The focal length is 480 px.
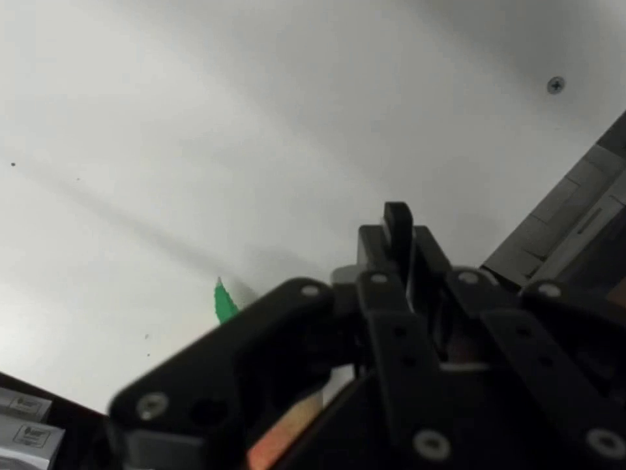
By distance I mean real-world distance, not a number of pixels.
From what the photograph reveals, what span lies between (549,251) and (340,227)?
0.87 meters

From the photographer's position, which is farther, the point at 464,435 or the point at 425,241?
the point at 425,241

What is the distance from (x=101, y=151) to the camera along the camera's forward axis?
0.23m

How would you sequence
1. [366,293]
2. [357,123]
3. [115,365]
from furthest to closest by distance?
1. [115,365]
2. [357,123]
3. [366,293]

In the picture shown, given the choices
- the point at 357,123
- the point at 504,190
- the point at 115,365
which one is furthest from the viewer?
the point at 115,365

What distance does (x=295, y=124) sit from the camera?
0.759 feet

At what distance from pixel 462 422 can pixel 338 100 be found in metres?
0.18

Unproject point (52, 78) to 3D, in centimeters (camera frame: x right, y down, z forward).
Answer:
(-11.7, -7.0, 21.5)

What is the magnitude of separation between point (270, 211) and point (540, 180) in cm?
14.2

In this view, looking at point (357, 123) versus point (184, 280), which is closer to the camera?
point (357, 123)

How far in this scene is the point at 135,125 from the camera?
22.6 cm

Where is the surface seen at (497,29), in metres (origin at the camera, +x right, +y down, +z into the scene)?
(0.083, -0.093, 0.217)

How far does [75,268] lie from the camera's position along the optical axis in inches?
10.13

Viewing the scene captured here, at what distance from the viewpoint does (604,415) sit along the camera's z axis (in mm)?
73

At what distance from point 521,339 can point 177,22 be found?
0.19 metres

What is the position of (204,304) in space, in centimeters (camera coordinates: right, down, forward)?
(-6.2, 4.0, 27.2)

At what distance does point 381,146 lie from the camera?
239mm

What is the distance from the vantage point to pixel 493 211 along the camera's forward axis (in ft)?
0.85

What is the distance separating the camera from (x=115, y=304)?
26.8 centimetres

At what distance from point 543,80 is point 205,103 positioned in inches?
6.32

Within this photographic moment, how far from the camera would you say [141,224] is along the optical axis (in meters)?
0.25

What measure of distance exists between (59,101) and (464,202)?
0.672 ft

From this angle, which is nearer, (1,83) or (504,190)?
(1,83)
